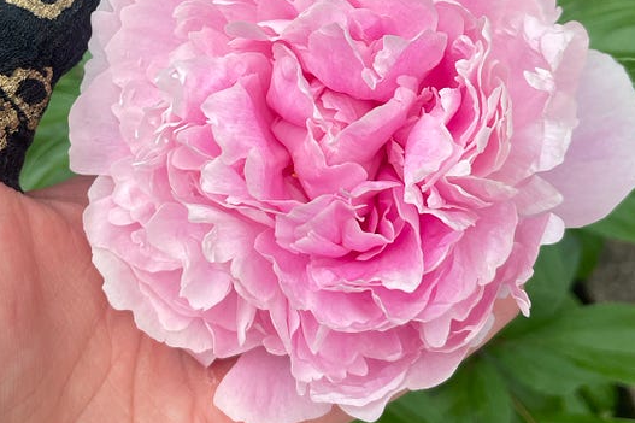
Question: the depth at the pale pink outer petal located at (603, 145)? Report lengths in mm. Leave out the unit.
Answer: 339

